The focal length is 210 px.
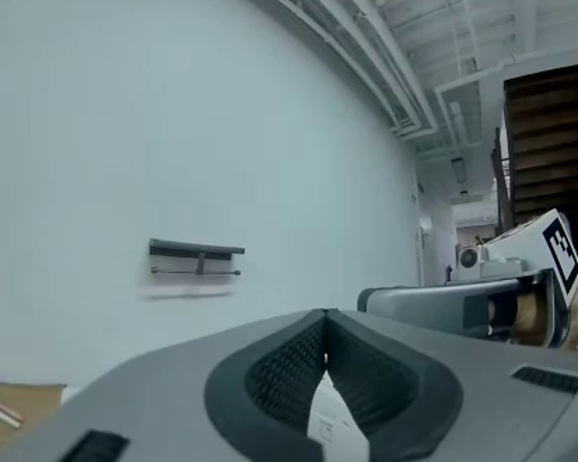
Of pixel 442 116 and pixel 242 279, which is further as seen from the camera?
pixel 442 116

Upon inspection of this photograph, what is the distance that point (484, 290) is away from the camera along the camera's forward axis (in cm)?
9.3

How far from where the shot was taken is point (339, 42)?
3.890ft

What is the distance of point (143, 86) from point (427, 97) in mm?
2688

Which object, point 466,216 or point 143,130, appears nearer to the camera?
point 143,130

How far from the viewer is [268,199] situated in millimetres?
909

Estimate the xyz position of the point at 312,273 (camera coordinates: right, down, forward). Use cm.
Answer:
(11.7, 21.8, 106.6)

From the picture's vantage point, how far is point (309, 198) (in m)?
1.09

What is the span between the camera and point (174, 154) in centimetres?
65.4

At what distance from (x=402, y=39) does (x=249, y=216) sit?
202.1cm

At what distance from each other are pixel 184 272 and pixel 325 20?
5.872 feet

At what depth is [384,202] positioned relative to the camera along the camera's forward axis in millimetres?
1753

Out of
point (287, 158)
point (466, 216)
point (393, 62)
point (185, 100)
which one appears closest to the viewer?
point (185, 100)

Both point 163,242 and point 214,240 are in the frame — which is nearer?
point 163,242

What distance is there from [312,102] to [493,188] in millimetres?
4220

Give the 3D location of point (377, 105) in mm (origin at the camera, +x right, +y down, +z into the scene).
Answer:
(943, -1377, 1941)

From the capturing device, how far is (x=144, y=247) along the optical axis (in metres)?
0.59

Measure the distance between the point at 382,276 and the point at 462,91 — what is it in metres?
2.27

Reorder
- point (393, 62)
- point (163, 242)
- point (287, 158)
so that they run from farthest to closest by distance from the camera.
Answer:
point (393, 62) > point (287, 158) > point (163, 242)

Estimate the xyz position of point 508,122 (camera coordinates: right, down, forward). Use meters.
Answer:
(2.508, -1.206, 1.453)

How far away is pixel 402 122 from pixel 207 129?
2.30 m

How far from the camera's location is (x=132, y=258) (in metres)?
0.57

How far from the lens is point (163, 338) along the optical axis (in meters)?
0.60
